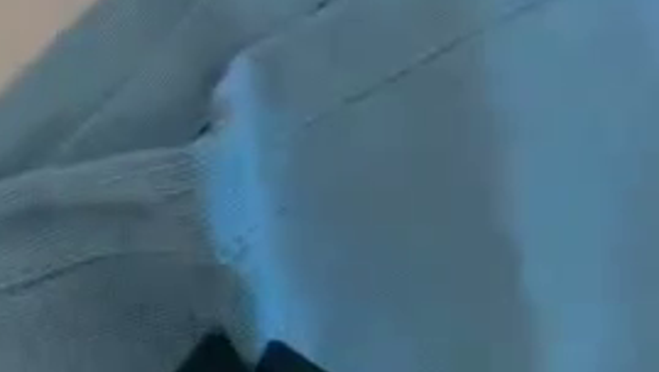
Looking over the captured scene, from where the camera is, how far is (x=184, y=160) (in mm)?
117

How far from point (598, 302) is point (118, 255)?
0.078m

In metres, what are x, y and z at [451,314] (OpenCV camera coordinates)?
(0.019, 0.021, 0.132)

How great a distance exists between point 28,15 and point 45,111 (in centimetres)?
1.8

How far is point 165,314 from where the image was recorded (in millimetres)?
118

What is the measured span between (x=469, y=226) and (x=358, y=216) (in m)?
0.018

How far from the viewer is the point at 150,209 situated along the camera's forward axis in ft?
0.385

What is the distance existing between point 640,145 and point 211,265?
0.235 ft

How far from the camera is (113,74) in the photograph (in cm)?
12.1

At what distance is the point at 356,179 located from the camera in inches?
5.05

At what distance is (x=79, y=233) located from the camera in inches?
4.61

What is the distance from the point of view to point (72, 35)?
12.1 centimetres

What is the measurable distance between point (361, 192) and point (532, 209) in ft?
0.091

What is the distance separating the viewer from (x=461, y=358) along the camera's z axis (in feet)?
0.435

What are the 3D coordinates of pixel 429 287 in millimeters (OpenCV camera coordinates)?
(15, 16, 131)

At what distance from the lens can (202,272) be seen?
118 millimetres

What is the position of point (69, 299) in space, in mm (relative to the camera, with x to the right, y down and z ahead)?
(-40, 18, 118)
